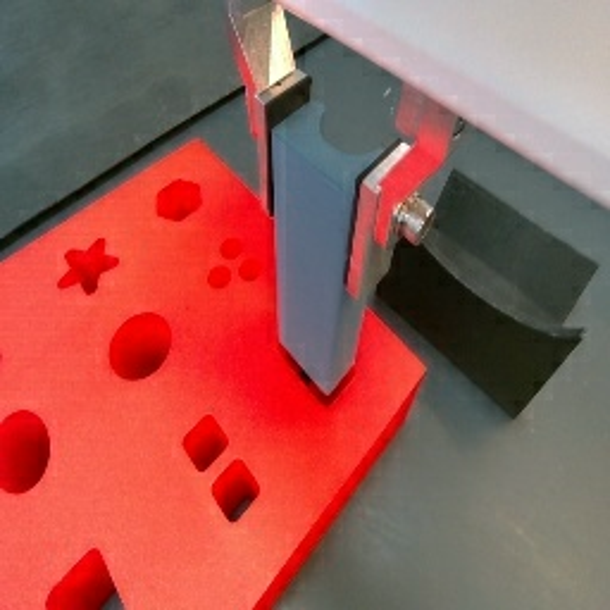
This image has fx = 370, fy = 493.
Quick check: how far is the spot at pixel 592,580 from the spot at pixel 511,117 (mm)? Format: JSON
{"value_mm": 233}

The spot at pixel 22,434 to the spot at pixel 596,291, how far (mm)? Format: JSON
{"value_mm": 412}

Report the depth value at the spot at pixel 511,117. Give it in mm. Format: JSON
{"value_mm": 67}

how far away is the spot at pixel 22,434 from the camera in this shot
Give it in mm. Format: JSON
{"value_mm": 204}

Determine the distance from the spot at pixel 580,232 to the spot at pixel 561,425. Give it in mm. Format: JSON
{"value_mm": 158}

